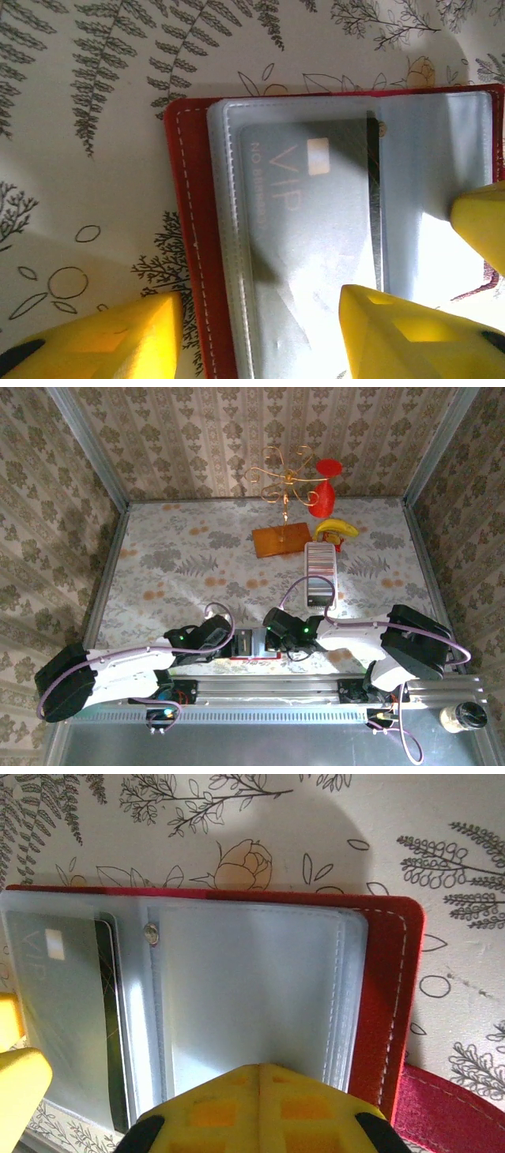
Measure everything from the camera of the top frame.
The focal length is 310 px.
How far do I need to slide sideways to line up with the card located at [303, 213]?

right by 1.3 centimetres

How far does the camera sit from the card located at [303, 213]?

9.5 centimetres

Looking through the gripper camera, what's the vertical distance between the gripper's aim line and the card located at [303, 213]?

up by 2.4 centimetres

